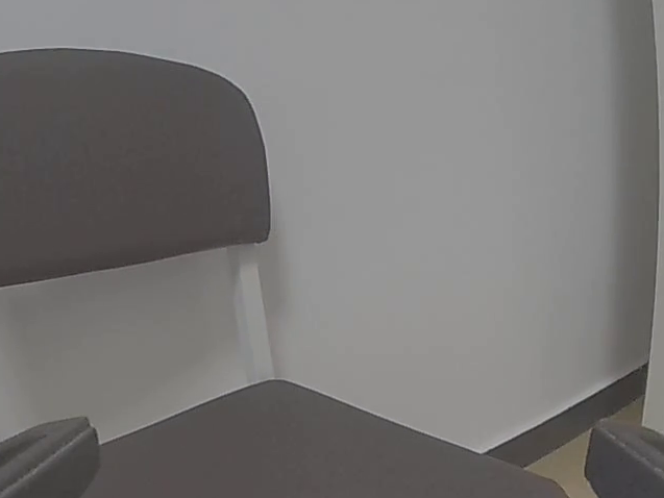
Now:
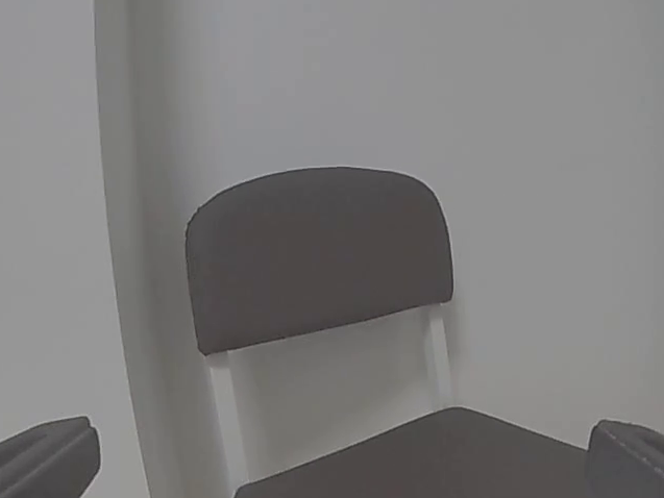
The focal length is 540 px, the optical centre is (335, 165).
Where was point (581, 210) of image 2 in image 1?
[438, 142]
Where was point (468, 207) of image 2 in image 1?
[288, 130]
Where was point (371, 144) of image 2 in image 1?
[174, 38]
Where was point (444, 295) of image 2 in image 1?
[259, 231]
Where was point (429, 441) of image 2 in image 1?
[243, 425]
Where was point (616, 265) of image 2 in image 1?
[478, 209]
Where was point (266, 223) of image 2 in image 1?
out of view
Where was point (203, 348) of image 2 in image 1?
out of view
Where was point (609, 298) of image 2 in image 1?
[469, 248]
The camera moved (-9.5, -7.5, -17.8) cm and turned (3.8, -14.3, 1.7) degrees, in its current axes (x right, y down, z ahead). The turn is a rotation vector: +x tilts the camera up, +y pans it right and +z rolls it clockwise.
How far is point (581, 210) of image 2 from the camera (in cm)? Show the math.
Same point in image 1: (438, 142)
Lens distortion: too large to triangulate
Depth ~ 95.5 cm
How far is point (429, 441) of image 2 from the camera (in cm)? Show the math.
Same point in image 1: (243, 425)
Lens distortion: too large to triangulate
Depth ~ 65.3 cm
